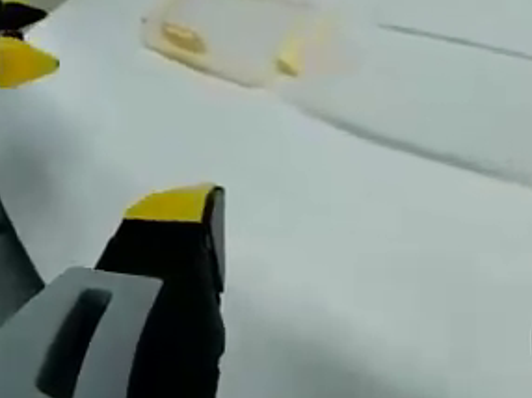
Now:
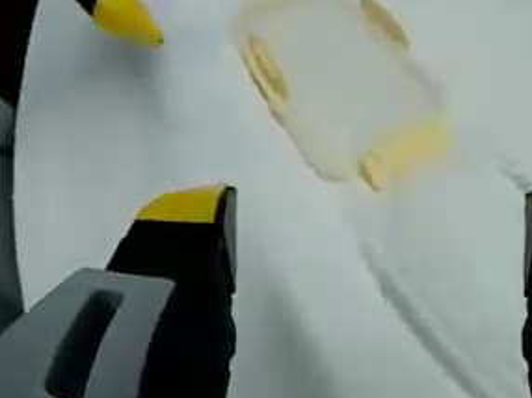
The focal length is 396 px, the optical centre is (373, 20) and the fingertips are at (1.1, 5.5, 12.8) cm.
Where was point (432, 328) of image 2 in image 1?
[385, 134]
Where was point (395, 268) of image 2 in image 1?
[337, 112]
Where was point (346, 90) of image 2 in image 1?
[244, 31]
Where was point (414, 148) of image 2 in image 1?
[311, 43]
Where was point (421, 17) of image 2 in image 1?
out of view
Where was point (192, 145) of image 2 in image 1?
[150, 123]
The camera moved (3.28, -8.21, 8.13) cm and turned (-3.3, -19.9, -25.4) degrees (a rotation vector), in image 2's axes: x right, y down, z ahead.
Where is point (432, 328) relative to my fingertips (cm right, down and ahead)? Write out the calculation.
In image 1: (385, 134)
Lens distortion: too large to triangulate
Depth ≈ 15.5 cm
Right of the camera ≈ 3.0 cm
Down from the camera ≈ 15.7 cm
Offset = (right, down, depth) - fingertips = (3.0, 15.7, 15.5) - (1.1, 5.5, 12.8) = (1.9, 10.2, 2.7) cm
Between the fingers? no
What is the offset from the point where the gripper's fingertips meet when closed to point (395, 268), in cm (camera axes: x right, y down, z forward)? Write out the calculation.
In image 1: (337, 112)
Lens distortion: too large to triangulate
Depth ≈ 18.1 cm
Right of the camera ≈ 1.2 cm
Down from the camera ≈ 13.2 cm
Offset = (right, down, depth) - fingertips = (1.2, 13.2, 18.1) - (1.1, 5.5, 12.8) = (0.1, 7.7, 5.3) cm
Between the fingers? no
